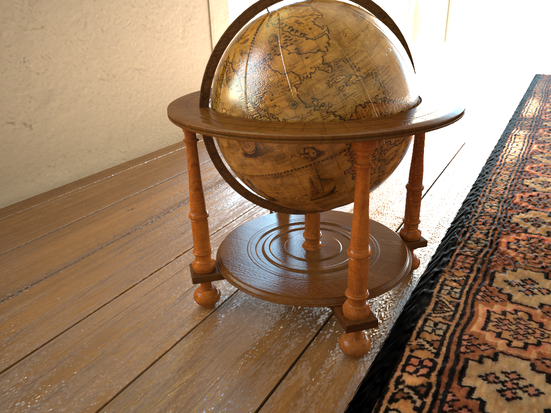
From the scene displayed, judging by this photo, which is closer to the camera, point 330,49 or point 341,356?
point 330,49

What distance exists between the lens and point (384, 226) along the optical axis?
261 cm

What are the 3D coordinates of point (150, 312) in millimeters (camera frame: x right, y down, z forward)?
(-619, 476, 2362)

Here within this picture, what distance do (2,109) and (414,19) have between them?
14.7m

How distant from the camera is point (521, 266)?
2.59 meters

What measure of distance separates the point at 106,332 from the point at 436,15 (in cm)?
1585

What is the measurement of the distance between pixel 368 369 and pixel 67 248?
204 cm

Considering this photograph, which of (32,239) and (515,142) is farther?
(515,142)

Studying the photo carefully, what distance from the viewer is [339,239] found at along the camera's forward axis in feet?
8.20

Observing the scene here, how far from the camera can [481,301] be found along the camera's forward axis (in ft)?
7.57

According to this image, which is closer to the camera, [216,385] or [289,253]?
[216,385]

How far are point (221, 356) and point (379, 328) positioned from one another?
28.6 inches

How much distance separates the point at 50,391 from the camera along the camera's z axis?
1.89 m

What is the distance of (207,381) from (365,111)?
3.99 ft

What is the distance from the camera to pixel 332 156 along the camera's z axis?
1.77 m

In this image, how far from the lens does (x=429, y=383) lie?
1.83 m

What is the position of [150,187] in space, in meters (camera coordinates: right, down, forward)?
(-1.04, -0.23, 3.95)

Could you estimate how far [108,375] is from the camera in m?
1.97

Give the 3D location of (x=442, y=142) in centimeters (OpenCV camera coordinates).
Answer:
(173, -77, 494)

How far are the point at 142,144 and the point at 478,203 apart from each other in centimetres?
317

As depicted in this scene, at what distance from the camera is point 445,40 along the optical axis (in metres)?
15.7

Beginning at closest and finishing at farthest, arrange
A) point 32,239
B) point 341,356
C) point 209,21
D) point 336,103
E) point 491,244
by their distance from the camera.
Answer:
point 336,103
point 341,356
point 491,244
point 32,239
point 209,21

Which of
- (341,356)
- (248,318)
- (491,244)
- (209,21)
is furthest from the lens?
(209,21)
